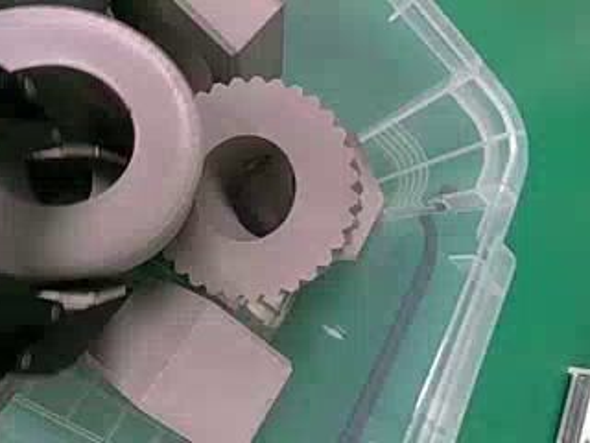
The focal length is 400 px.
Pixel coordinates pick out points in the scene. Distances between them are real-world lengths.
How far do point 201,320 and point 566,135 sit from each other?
20.76 inches

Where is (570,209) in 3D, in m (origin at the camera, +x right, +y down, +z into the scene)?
(0.329, -0.014, 0.476)

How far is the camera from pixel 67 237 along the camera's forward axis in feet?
0.416

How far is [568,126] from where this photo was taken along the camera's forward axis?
506 millimetres

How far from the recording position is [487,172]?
212 mm

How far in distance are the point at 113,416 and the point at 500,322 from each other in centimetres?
34.7

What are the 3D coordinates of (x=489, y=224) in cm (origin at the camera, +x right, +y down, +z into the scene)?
(9.3, 0.1, 19.0)

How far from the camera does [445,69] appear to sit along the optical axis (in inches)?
8.19

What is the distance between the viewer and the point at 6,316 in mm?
101

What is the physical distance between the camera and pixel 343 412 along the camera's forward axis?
0.180 meters

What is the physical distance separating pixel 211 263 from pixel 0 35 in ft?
0.375

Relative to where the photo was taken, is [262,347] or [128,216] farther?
[262,347]

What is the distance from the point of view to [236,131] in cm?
18.1

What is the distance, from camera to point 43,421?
205 millimetres

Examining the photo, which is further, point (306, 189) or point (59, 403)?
point (59, 403)

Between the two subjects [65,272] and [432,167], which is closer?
[65,272]

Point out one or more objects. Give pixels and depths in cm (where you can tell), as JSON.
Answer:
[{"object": "gray block", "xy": [220, 377], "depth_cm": 16.6}, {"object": "ring", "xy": [163, 170]}]

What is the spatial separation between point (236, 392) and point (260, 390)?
0.036ft
